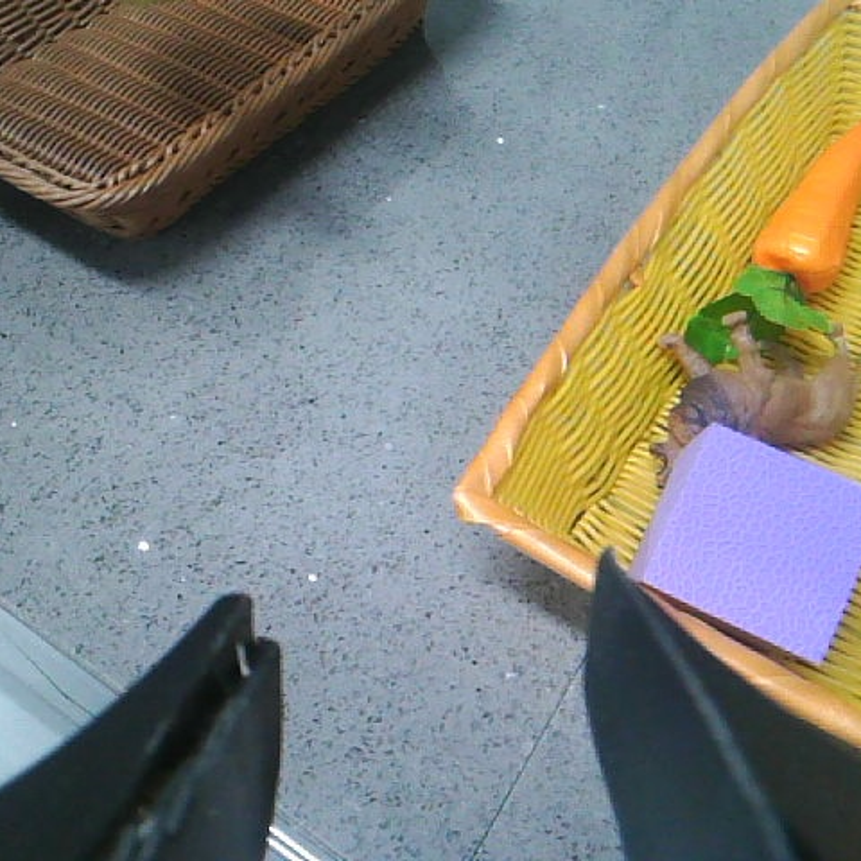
Is the yellow basket at (562,479) on the gripper's line, within 46mm?
no
If the end effector travels 200mm straight along where it's pointed, does it stop short of the toy carrot?
yes
distance camera the purple block
I need it in millimeters.
290mm
Give me the range from the camera to the yellow basket at (562,479). I need it in millimeters.
353mm
You're looking through the wrist camera. How would you move to aim straight at the toy carrot? I need it in millimeters.
right 178mm; up 0mm
Tell me the sideways offset of the purple block relative to the end effector. I need it in millimeters.
right 111mm
